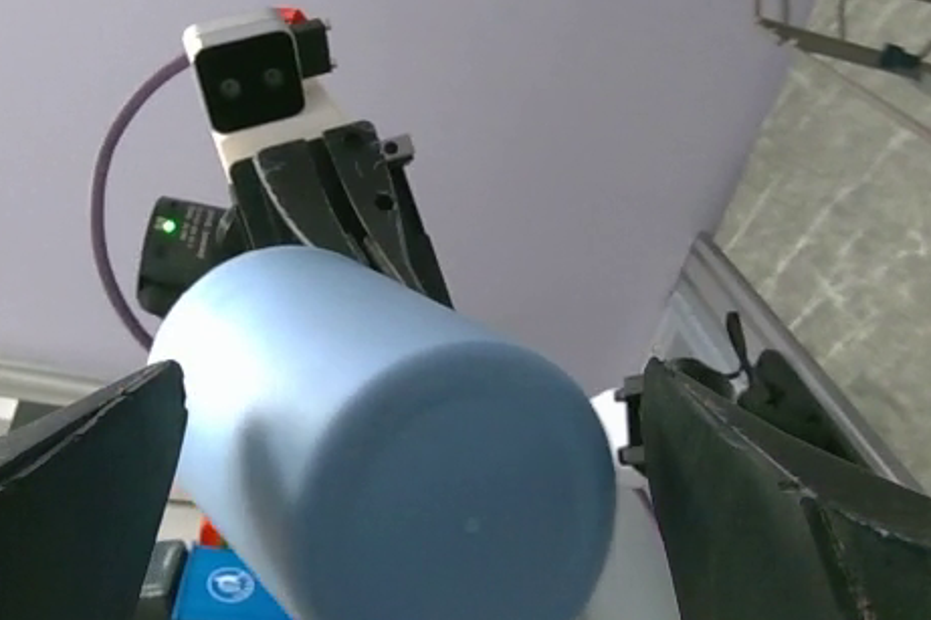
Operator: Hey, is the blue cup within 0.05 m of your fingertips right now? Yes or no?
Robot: Yes
